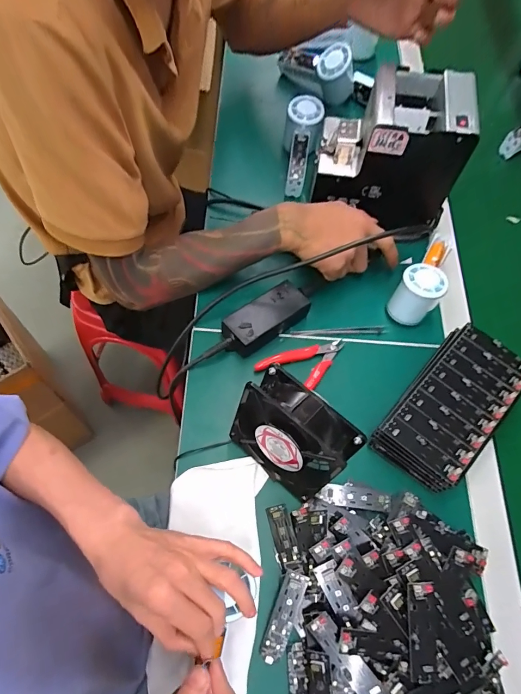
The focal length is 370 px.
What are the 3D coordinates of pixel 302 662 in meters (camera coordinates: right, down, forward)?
(0.043, 0.315, 0.306)

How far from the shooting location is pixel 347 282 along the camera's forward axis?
59.3cm

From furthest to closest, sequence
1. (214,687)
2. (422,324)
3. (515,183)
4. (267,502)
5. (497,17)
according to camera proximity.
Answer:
(497,17)
(515,183)
(422,324)
(267,502)
(214,687)

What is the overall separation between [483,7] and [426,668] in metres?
1.732

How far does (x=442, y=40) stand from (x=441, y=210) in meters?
1.125

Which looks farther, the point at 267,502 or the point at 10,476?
the point at 267,502

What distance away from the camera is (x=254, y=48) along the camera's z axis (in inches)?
30.48

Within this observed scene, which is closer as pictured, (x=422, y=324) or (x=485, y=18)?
(x=422, y=324)

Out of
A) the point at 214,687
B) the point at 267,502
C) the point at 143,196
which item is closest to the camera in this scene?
the point at 214,687

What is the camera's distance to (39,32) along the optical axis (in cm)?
35.6

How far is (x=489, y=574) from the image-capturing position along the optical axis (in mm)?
382

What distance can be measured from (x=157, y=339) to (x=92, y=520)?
54.9 centimetres

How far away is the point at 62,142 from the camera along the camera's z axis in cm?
42.4

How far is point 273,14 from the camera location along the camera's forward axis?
70.5 cm

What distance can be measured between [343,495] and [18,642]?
33.9 centimetres

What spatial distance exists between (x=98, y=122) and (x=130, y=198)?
2.87 inches

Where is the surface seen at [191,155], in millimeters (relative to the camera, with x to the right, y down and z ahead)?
(-218, -524, 1263)

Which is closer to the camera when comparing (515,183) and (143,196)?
(143,196)

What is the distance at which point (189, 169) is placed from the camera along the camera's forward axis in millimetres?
1307

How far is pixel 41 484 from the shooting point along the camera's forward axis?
0.312 meters

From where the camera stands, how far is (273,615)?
1.058 ft

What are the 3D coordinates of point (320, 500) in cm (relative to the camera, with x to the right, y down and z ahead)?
(6.8, 18.4, 40.4)

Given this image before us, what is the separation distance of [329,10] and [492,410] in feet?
1.892
